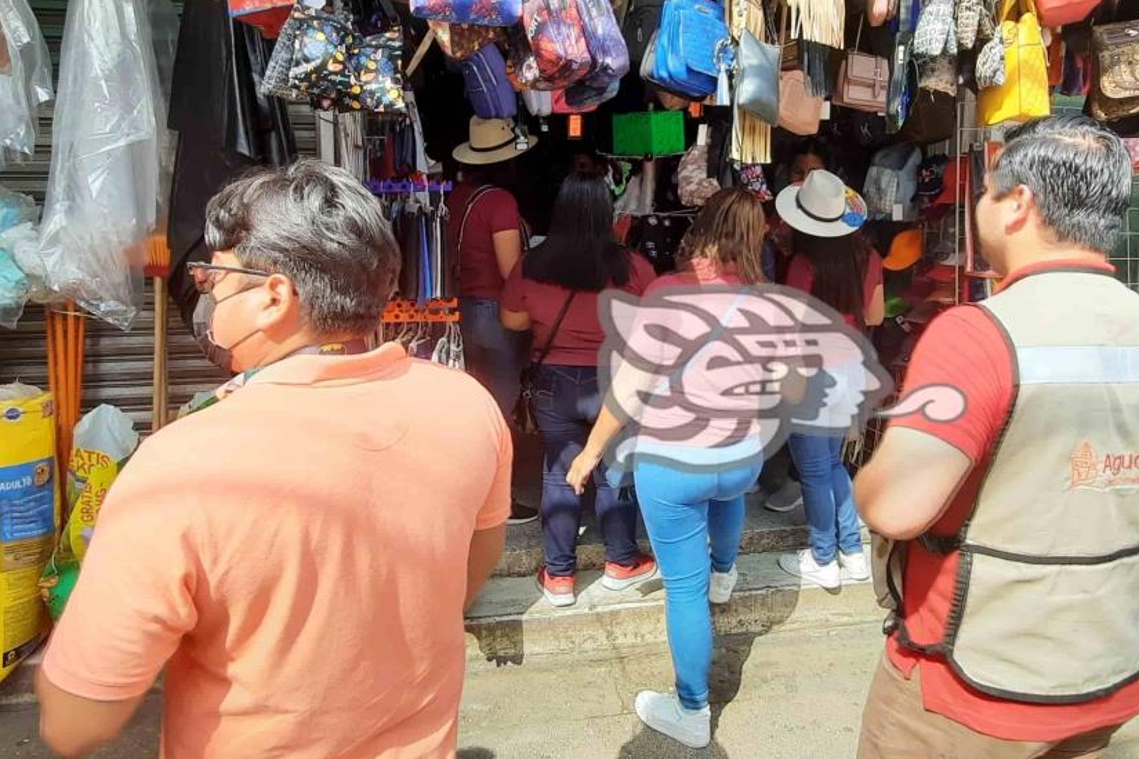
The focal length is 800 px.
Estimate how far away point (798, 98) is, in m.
3.363
